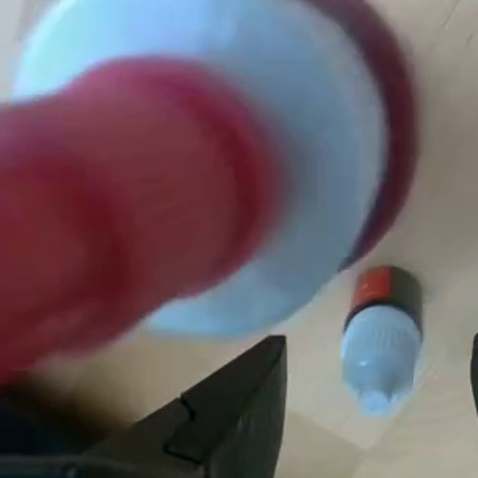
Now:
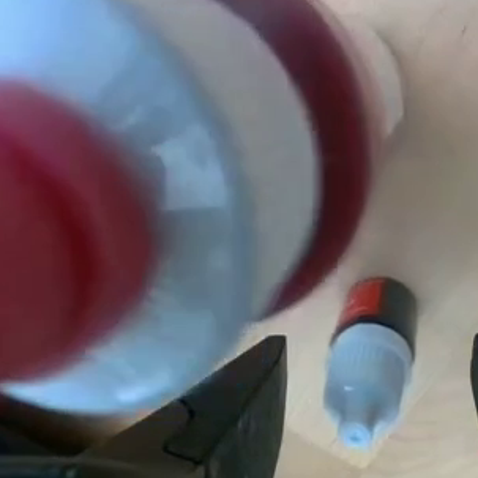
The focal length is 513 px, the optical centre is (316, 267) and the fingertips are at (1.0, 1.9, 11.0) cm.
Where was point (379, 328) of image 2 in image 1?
[390, 310]
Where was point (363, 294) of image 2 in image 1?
[374, 280]
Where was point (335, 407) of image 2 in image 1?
[352, 381]
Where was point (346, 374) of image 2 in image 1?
[361, 351]
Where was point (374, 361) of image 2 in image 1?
[387, 338]
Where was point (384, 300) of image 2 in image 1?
[393, 286]
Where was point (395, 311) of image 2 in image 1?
[403, 296]
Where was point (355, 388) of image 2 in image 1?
[371, 363]
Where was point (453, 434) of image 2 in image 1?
[458, 417]
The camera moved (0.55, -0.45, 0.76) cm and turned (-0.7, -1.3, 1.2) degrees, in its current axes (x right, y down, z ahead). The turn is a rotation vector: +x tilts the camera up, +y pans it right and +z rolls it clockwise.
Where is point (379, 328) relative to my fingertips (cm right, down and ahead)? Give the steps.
Match in image 1: (390, 310)
Lens distortion: small
With the camera's turn undone = (390, 310) rotated by (0.7, 1.3, -1.2) degrees = (403, 302)
Disparity in y = 302 - 328 = -26 px
Pixels from centre = 302 - 267 = 35 px
Depth = (focal length * move down - pixels from centre * move ahead) / disparity = (513 * (-0.45) - 35 * 0.76) / (-26) = (-230.85 - 26.6) / (-26) = -257.45 / (-26) = 9.9 cm
Right of the camera = (x - centre x) * depth / focal length = (379 - 316) * 9.9 / 513 = 1.2 cm
Down from the camera = (y - centre y) * depth / focal length = (328 - 267) * 9.9 / 513 = 1.2 cm
From the fingertips = (right, down, depth) - fingertips = (1.2, 1.2, 9.9) - (1.0, 1.9, 11.0) = (0.2, -0.7, -1.1) cm
Would the fingertips close on that exact spot? maybe
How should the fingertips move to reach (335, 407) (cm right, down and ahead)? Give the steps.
Match in image 1: (352, 381)
Lens distortion: small
With the camera's turn undone = (352, 381) rotated by (0.7, 1.3, -1.2) degrees = (366, 374)
Disparity in y = 374 - 407 = -33 px
Pixels from centre = 374 - 267 = 107 px
Depth = (focal length * move down - pixels from centre * move ahead) / disparity = (513 * (-0.45) - 107 * 0.76) / (-33) = (-230.85 - 81.32) / (-33) = -312.17 / (-33) = 9.5 cm
Right of the camera = (x - centre x) * depth / focal length = (335 - 316) * 9.5 / 513 = 0.4 cm
Down from the camera = (y - centre y) * depth / focal length = (407 - 267) * 9.5 / 513 = 2.6 cm
From the fingertips = (right, down, depth) - fingertips = (0.4, 2.6, 9.5) - (1.0, 1.9, 11.0) = (-0.6, 0.7, -1.5) cm
Would the fingertips close on that exact spot? yes
